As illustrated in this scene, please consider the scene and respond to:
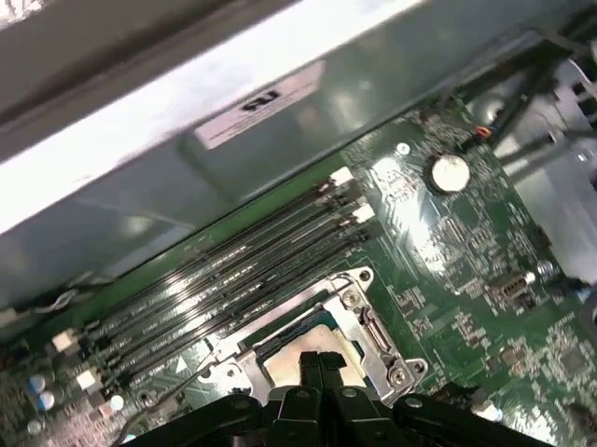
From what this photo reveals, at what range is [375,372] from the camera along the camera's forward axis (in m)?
0.183

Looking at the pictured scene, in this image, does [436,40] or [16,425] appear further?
[16,425]

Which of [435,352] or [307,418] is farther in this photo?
[435,352]

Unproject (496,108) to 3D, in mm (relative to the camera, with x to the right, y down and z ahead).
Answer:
(118, -70, 215)

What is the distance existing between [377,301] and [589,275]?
0.435 ft

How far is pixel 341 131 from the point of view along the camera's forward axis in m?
0.164

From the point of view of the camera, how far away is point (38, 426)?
0.177 meters

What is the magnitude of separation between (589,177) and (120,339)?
0.276 meters

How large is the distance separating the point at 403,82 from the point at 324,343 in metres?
0.122

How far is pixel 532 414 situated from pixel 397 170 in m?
0.149

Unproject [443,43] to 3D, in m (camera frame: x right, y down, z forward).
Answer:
(0.048, -0.060, 0.119)

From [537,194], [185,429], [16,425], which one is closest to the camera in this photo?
[185,429]

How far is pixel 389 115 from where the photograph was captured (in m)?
0.190

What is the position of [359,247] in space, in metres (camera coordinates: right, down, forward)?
(0.033, 0.010, 0.192)

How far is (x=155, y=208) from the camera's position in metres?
0.111

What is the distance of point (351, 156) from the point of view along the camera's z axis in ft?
0.638

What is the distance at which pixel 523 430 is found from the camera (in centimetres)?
19.5

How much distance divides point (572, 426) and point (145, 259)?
24.0 centimetres

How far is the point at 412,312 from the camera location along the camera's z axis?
19.3 cm

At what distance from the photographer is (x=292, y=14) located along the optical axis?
42mm

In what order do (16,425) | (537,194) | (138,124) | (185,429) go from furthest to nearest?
(537,194), (16,425), (185,429), (138,124)

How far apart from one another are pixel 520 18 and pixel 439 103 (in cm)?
5.6
